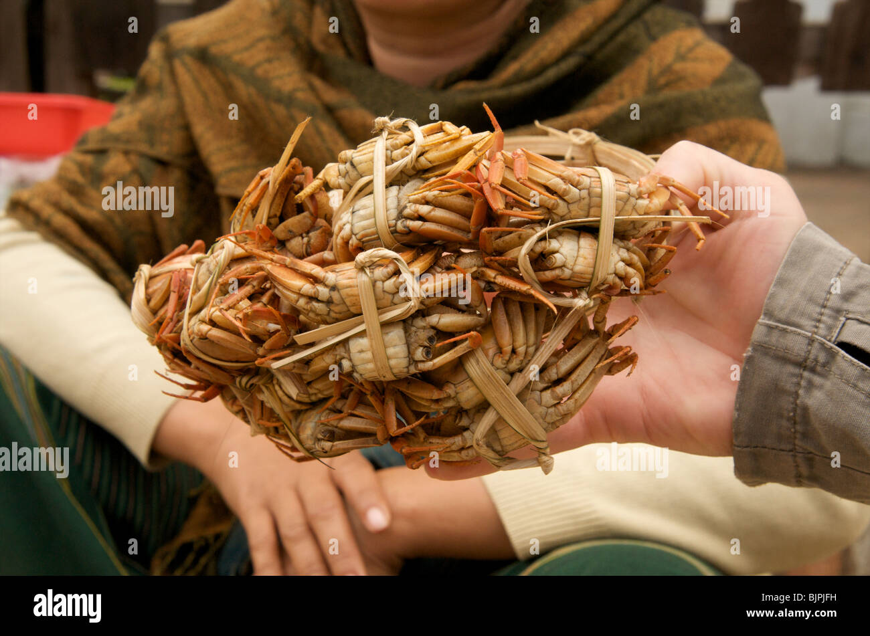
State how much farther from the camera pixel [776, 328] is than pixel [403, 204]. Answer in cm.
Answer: Roughly 6.4 cm.
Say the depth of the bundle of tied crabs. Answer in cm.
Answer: I'd say 35.9 cm.
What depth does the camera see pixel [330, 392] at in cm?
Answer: Close to 39.7 cm.
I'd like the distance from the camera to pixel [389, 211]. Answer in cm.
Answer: Pixel [389, 211] sits about 36.8 cm away.
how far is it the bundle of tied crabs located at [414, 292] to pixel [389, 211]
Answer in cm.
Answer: That's roughly 3.3 cm.
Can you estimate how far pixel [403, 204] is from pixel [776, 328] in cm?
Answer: About 18.0 cm.
